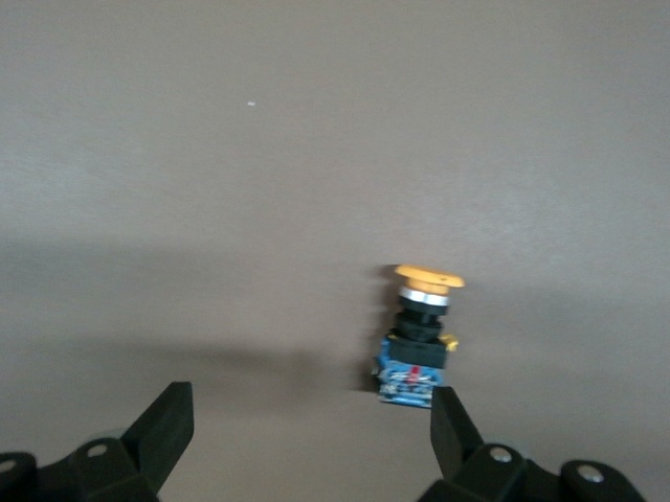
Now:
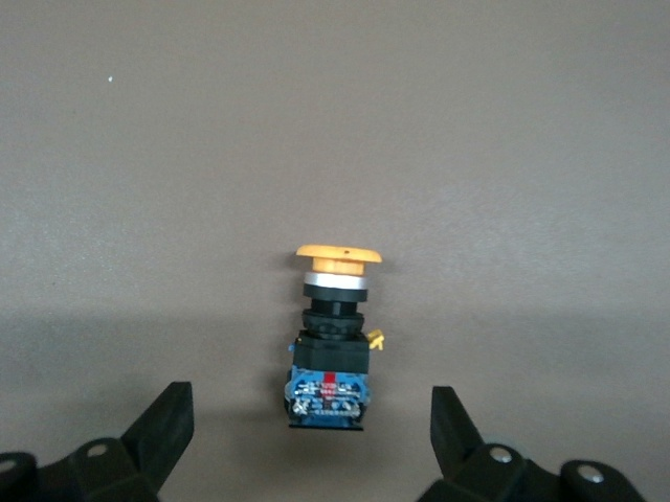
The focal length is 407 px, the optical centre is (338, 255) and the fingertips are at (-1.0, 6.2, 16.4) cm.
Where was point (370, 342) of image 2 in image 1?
[446, 345]
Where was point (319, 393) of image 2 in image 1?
[406, 380]
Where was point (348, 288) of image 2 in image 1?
[435, 304]
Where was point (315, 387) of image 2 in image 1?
[403, 375]
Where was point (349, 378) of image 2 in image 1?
[429, 370]
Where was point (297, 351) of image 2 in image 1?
[392, 347]
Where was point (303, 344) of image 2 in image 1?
[397, 342]
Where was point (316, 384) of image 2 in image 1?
[405, 373]
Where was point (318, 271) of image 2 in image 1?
[412, 288]
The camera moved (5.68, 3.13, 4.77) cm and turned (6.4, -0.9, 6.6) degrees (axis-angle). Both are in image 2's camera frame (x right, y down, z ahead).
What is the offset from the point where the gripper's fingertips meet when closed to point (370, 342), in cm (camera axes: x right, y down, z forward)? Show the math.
Same point in image 1: (446, 345)
Lens distortion: small
Without the rotation = (446, 345) rotated by (-6.4, 0.9, -6.6) degrees = (469, 380)
Parallax in x = 469 - 370 = 99 px
Pixels from centre = 469 - 338 = 131 px
Depth = (focal length * move right - pixels from centre * move ahead) / parallax = (407 * 5.68 - 131 * 4.77) / 99 = (2311.76 - 624.87) / 99 = 1686.89 / 99 = 17.0 cm
Right of the camera = (x - centre x) * depth / focal length = (370 - 338) * 17.0 / 407 = 1.3 cm
Down from the camera = (y - centre y) * depth / focal length = (342 - 255) * 17.0 / 407 = 3.6 cm
Offset = (right, down, depth) - fingertips = (1.3, 3.6, 17.0) - (-1.0, 6.2, 16.4) = (2.3, -2.6, 0.6) cm
Between the fingers? no
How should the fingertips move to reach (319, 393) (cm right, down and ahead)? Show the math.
Same point in image 1: (406, 380)
Lens distortion: small
Without the rotation = (406, 380) rotated by (-6.4, 0.9, -6.6) degrees = (433, 423)
Parallax in x = 433 - 319 = 114 px
Pixels from centre = 433 - 338 = 95 px
Depth = (focal length * move right - pixels from centre * move ahead) / parallax = (407 * 5.68 - 95 * 4.77) / 114 = (2311.76 - 453.15) / 114 = 1858.61 / 114 = 16.3 cm
Right of the camera = (x - centre x) * depth / focal length = (319 - 338) * 16.3 / 407 = -0.8 cm
Down from the camera = (y - centre y) * depth / focal length = (393 - 255) * 16.3 / 407 = 5.5 cm
Offset = (right, down, depth) - fingertips = (-0.8, 5.5, 16.3) - (-1.0, 6.2, 16.4) = (0.2, -0.7, -0.1) cm
Between the fingers? yes
